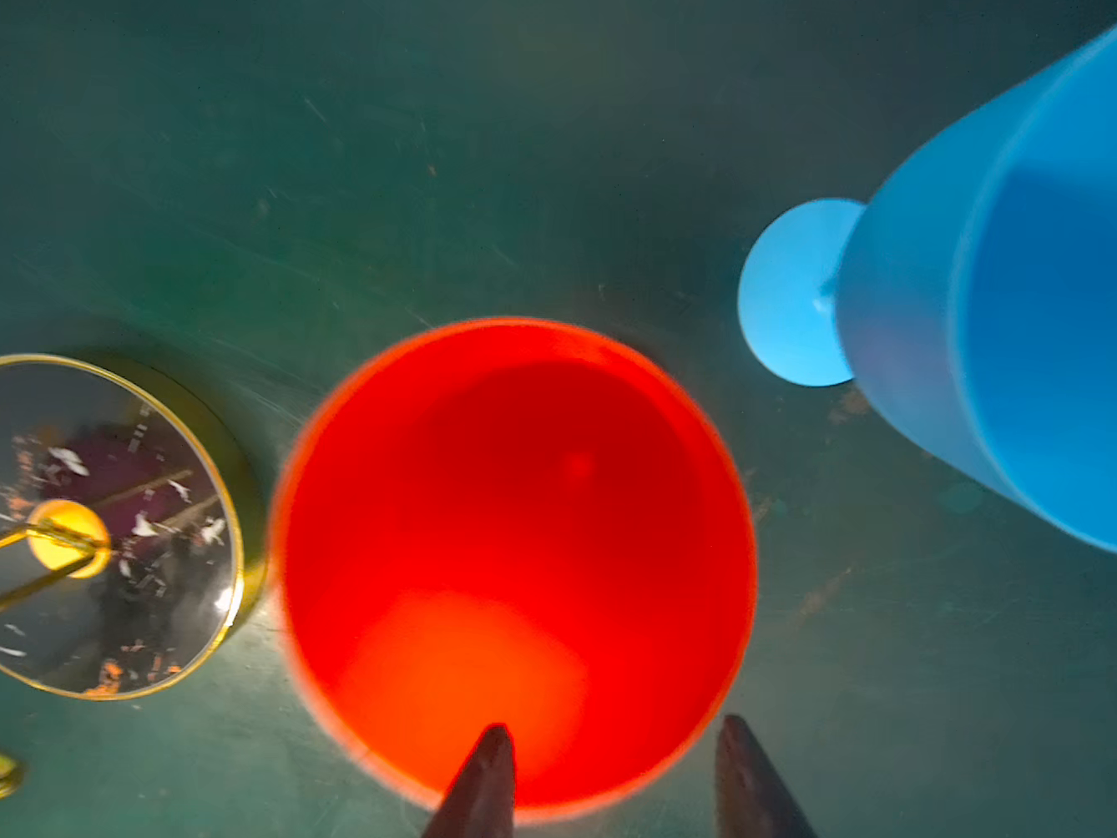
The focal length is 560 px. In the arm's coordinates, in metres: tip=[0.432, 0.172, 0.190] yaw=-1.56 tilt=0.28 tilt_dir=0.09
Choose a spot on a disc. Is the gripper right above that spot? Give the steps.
Disc: at (39, 435)
Where the gripper would land: (606, 472)
Error right in the image ≈ -0.245 m
Error up in the image ≈ 0.020 m
Image right, in the arm's axes = (cos(yaw), sin(yaw)) = (cos(-1.56), sin(-1.56)) = (0.011, -1.000)
Image up, in the arm's axes = (-sin(yaw), cos(yaw)) = (1.000, 0.011)
Move = error right × image right + error up × image up = -0.245 × (0.011, -1.000) + 0.020 × (1.000, 0.011) = (0.017, 0.245) m
Target = tip + move = (0.432, 0.172) + (0.017, 0.245) = (0.449, 0.417) m
Length of the move = √(0.017² + 0.245²) = 0.246 m
Lined up (within 0.02 m)? 0.246 ≥ 0.02, so no
